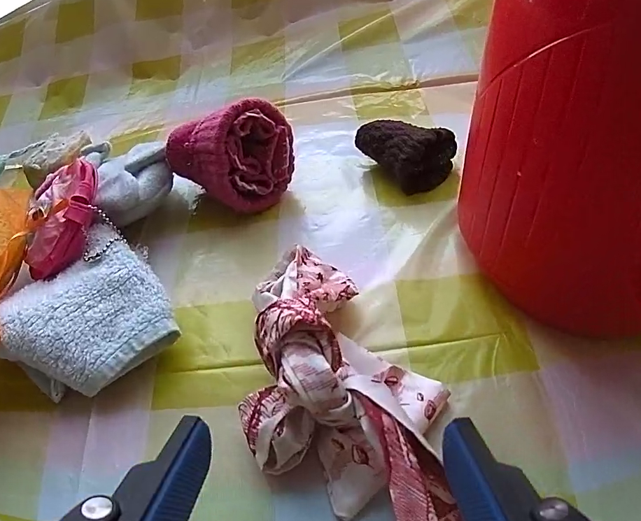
how far away is the maroon rolled sock @ (245, 158) from the camera in this shot
In meters, please. Digits only.
0.234
how far away is the pale blue towel @ (91, 326) from the camera in this shot
In meters, please. Digits only.
0.171
how far away is the tall red thermos jug @ (609, 102) from the camera in this shot
In meters, please. Digits only.
0.104
how far away is the knotted red-and-white scarf @ (322, 382) from the camera in this shot
In meters, please. Digits only.
0.129
how far away is point (412, 144) from the camera in this shot
In meters, please. Digits only.
0.234
how far away is point (143, 247) from the camera in this shot
In meters, please. Digits only.
0.243
Please report the distance between the lens and point (345, 377). In meters, please. Digits only.
0.143
Using depth, how far is the pale blue towel @ (91, 326) from the knotted red-and-white scarf @ (322, 382), in meters? Digits only.
0.111
